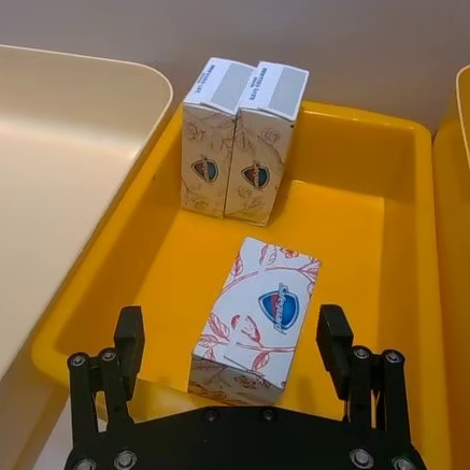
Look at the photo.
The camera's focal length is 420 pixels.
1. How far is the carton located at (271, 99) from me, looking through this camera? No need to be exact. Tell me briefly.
Relative to the camera, the carton located at (271, 99) sits at a depth of 0.26m.
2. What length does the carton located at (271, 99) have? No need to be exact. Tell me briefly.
Judging from the image, the carton located at (271, 99) is about 0.11m long.
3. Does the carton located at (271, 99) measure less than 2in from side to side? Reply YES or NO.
YES
